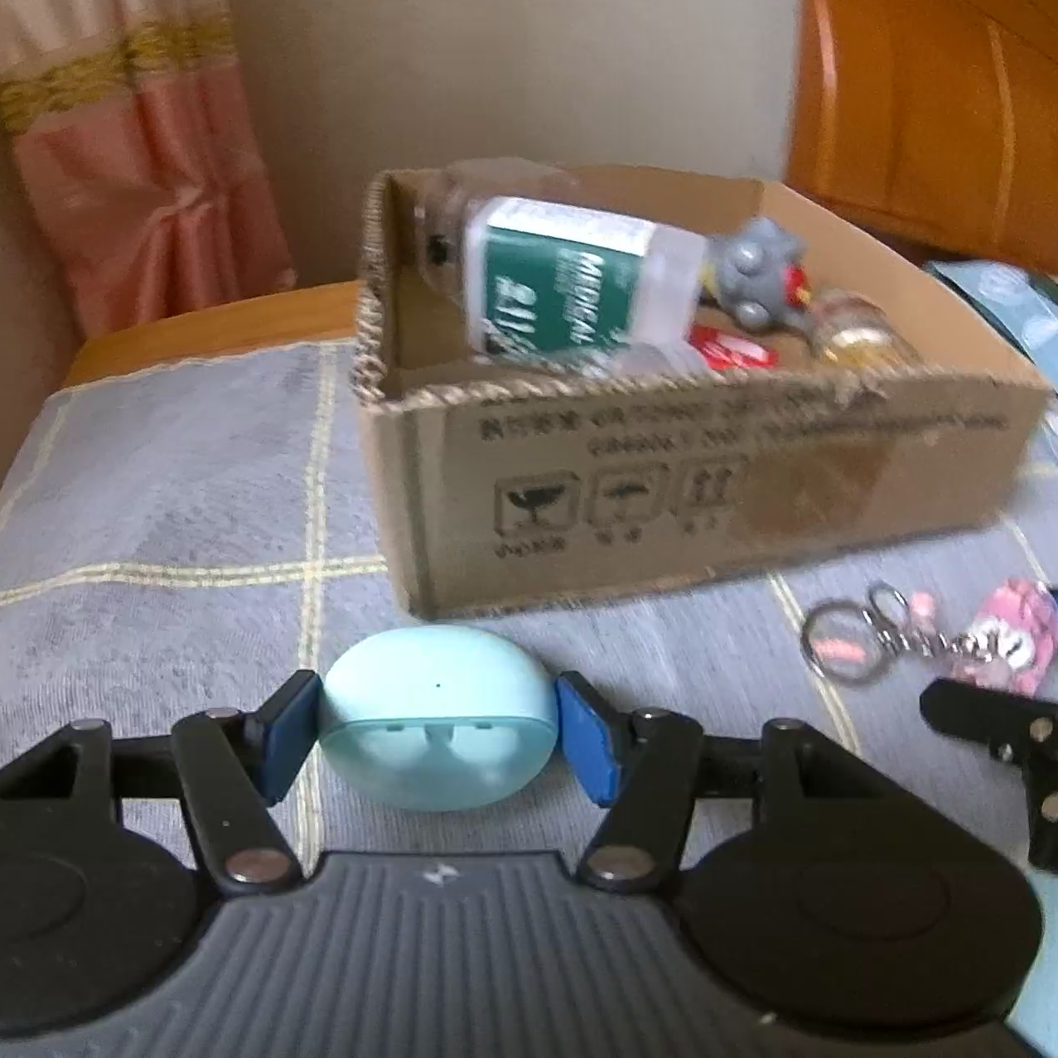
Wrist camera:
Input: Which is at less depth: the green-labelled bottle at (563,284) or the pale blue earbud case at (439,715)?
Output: Should be the pale blue earbud case.
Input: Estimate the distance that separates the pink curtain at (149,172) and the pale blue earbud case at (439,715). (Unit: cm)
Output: I get 55.5 cm.
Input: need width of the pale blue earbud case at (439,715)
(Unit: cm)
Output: That'd be about 5.4 cm.
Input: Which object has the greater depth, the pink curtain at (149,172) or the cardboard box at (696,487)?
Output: The more distant is the pink curtain.
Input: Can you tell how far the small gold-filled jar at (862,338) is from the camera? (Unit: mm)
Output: Maybe 178 mm.
